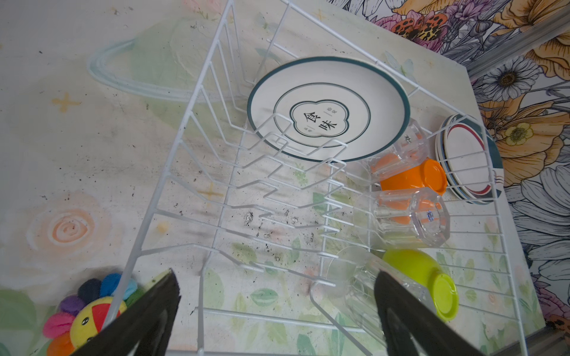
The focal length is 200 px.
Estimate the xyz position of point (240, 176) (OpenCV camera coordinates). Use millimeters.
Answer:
(-52, 7, 283)

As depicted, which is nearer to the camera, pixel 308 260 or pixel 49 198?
pixel 49 198

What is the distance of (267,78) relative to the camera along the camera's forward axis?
0.624ft

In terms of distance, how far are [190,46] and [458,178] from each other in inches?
22.66

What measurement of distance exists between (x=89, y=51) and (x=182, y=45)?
0.111 meters

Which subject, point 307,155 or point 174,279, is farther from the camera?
point 307,155

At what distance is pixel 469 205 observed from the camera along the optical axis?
47.9cm

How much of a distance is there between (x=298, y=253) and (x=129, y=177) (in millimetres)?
234

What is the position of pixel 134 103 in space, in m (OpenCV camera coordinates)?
(-0.182, -0.080, 0.254)

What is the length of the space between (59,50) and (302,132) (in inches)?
12.04

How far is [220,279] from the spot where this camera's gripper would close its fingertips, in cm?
17.9

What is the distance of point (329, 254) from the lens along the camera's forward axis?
0.304 metres

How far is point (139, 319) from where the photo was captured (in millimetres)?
68

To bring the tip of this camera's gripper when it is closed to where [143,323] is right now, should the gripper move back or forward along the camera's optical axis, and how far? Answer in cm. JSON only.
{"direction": "back", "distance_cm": 2.4}

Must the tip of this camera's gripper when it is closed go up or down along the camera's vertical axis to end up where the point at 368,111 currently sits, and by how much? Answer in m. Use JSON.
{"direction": "up", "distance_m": 0.111}

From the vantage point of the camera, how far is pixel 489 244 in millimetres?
471

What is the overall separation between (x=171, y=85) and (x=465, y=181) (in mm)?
602

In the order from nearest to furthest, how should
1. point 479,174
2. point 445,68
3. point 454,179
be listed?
point 454,179 → point 479,174 → point 445,68

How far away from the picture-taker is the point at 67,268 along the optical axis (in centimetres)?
19.5

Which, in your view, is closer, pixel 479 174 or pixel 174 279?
pixel 174 279

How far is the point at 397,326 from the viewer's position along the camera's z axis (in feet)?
0.270

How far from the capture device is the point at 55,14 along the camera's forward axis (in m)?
0.245

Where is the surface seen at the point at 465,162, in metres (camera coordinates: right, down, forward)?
(0.433, -0.019, 0.460)

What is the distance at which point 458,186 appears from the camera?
1.372 feet

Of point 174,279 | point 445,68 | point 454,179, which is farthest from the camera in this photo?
point 445,68

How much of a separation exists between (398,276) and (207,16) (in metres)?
0.436

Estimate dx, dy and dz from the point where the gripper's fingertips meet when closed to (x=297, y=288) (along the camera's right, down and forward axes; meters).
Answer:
(0.028, 0.100, 0.181)
